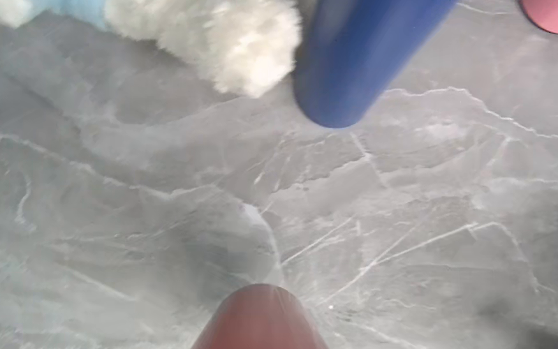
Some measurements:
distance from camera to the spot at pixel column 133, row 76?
34.6 cm
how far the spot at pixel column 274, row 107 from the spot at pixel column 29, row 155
19.5 cm
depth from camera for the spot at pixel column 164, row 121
34.1 cm
